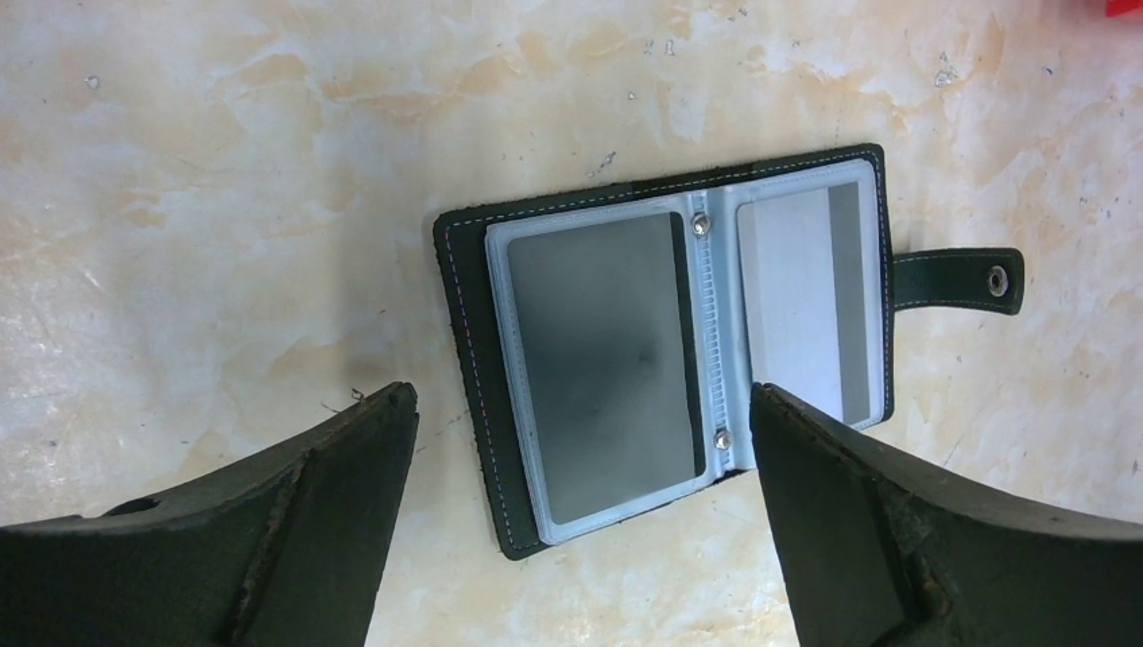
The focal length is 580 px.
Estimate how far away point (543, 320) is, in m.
0.159
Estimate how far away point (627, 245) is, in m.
0.165
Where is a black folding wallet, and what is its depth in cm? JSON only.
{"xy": [653, 293], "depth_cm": 17.1}
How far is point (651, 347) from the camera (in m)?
0.173
